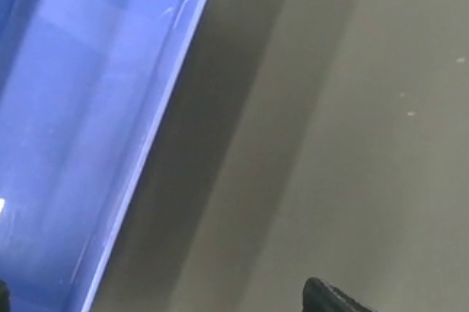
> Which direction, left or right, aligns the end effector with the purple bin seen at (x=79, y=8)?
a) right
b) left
b
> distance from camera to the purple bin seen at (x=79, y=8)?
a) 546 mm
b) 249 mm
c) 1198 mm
b
